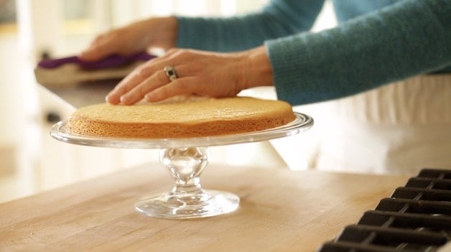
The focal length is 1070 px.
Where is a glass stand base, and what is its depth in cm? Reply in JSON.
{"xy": [188, 204], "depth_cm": 115.6}
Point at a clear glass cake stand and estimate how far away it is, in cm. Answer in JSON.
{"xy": [184, 166], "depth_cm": 115.2}
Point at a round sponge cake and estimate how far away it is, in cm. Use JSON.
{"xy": [180, 118], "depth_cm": 106.3}
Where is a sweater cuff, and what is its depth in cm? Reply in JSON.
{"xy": [290, 68], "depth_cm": 121.1}
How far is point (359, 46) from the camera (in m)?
1.22
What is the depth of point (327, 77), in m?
1.22
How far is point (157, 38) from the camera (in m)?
1.48
